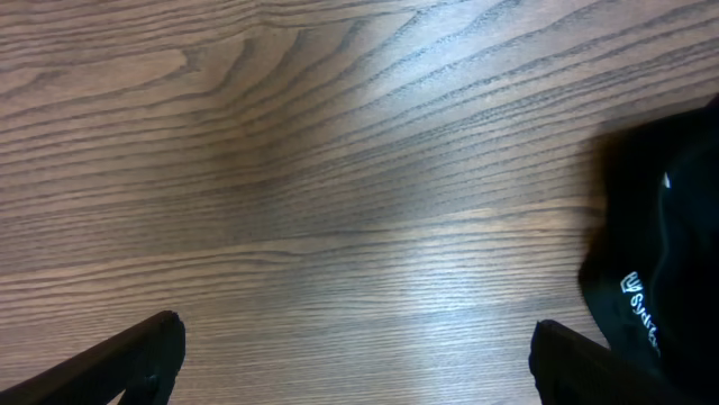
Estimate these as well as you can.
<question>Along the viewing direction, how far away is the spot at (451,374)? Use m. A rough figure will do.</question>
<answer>0.28 meters</answer>
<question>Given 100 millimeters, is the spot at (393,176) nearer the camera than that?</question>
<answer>no</answer>
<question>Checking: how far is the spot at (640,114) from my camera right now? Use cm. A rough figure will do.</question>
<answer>21 centimeters</answer>
